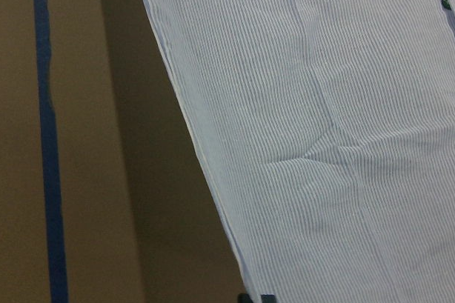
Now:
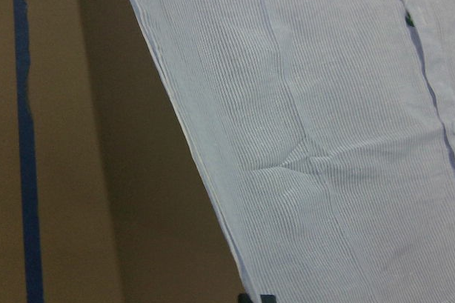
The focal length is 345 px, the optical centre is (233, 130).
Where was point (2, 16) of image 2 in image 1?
[22, 6]
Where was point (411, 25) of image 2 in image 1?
[448, 8]
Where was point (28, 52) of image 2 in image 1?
[49, 43]
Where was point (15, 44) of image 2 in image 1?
[35, 34]
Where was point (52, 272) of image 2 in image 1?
[78, 274]
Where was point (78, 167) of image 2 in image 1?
[103, 163]
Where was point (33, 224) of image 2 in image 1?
[57, 223]
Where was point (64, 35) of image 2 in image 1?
[85, 25]
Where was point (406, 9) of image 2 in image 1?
out of view
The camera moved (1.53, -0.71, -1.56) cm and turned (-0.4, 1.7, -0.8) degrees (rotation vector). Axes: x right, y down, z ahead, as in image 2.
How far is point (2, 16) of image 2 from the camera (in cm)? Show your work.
Same point in image 1: (22, 6)
Lens distortion: small
Corrected for the turn = (22, 6) rotated by (0.4, -1.7, 0.8) degrees = (9, -2)
Disparity in y = -2 - 16 = -18 px
Pixels from centre = -2 - 130 = -132 px
Depth = (focal length × move down - pixels from centre × move ahead) / disparity = (345 × (-0.71) - (-132) × (-1.56)) / (-18) = (-244.95 - 205.92) / (-18) = -450.87 / (-18) = 25.0 cm
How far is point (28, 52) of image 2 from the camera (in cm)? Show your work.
Same point in image 1: (49, 43)
Lens distortion: small
Corrected for the turn = (49, 43) rotated by (0.4, -1.7, 0.8) degrees = (37, 36)
Disparity in y = 36 - 52 = -16 px
Pixels from centre = 36 - 130 = -94 px
Depth = (focal length × move down - pixels from centre × move ahead) / disparity = (345 × (-0.71) - (-94) × (-1.56)) / (-16) = (-244.95 - 146.64) / (-16) = -391.59 / (-16) = 24.5 cm
